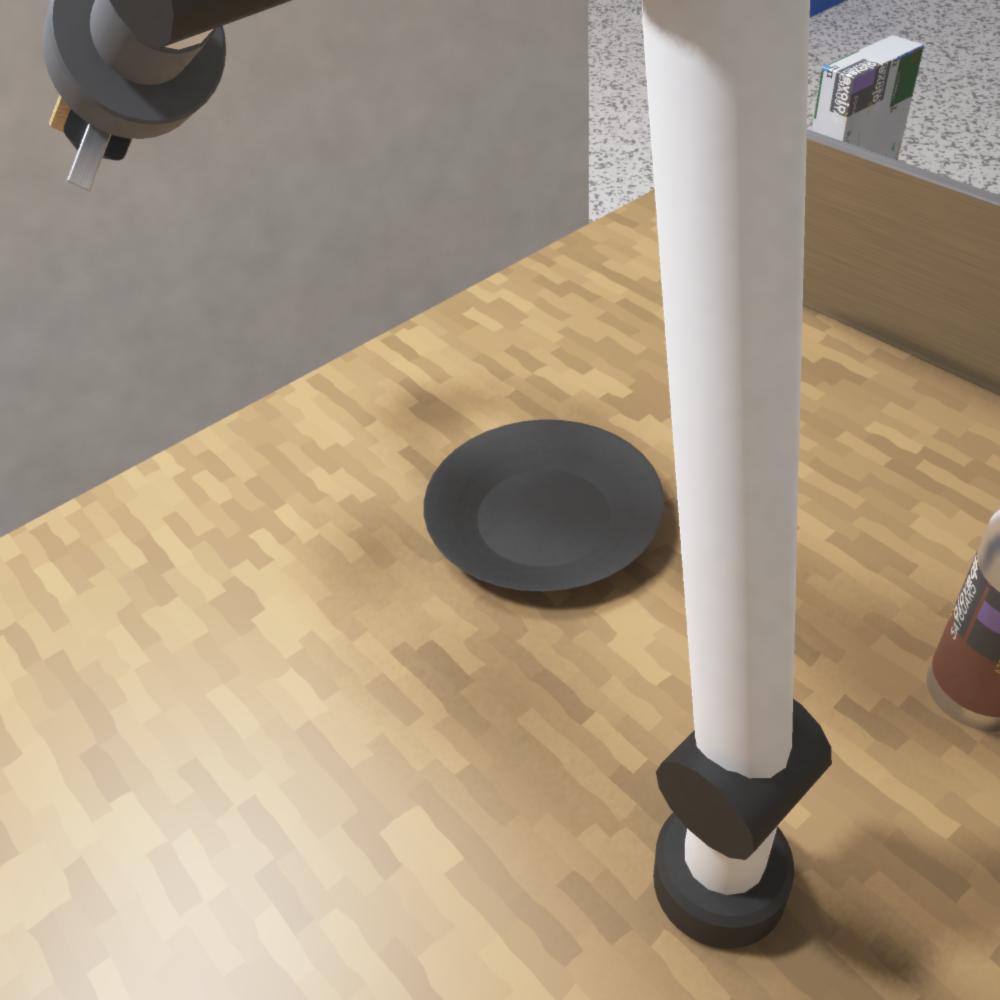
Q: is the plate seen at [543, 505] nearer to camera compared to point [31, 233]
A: yep
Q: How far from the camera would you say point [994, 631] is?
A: around 53.1 centimeters
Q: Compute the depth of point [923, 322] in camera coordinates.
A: around 78.9 centimeters
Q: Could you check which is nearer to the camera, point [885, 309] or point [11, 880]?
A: point [11, 880]
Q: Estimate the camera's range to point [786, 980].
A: around 49.5 centimeters
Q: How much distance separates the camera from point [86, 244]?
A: around 97.7 centimeters
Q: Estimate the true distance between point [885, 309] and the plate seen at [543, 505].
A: around 33.5 centimeters
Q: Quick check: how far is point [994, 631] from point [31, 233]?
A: around 87.7 centimeters
